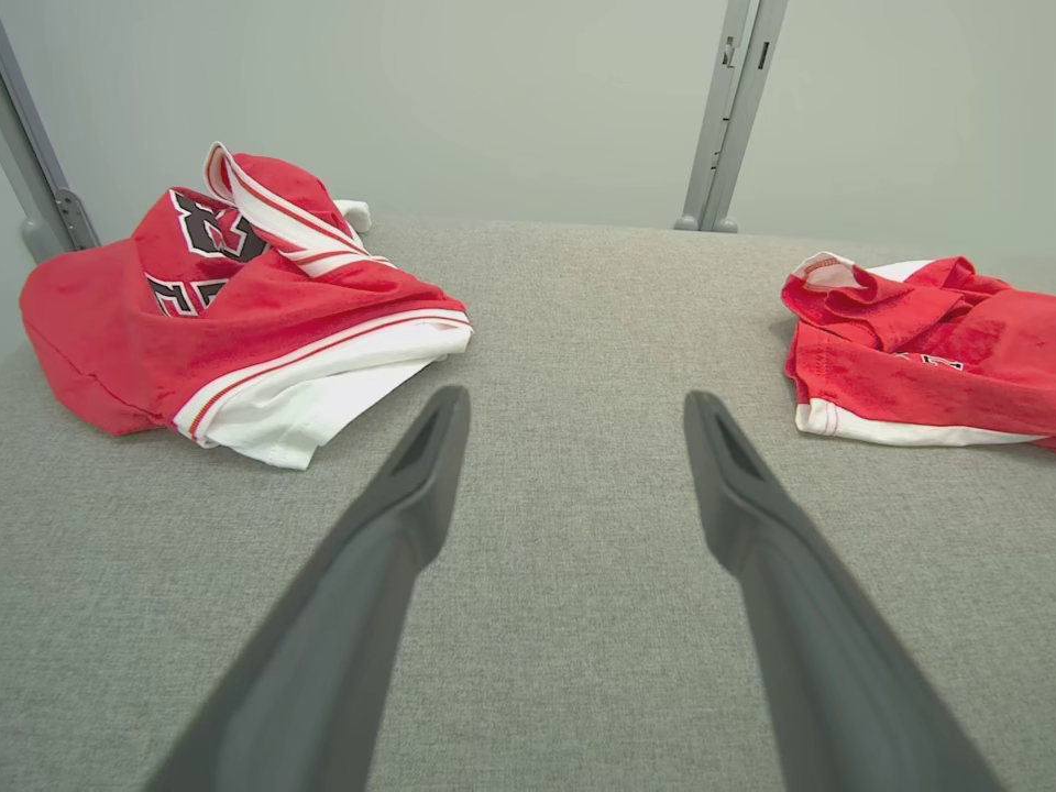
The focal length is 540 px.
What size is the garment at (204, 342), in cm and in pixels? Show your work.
True span ~ 17.6 cm
Opposite edges: (93, 424), (355, 232)
Apparent span = sqrt((355 - 93)**2 + (424 - 232)**2) = 325 px
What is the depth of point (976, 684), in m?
0.220
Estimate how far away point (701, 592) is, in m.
0.235
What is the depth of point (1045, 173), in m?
0.842
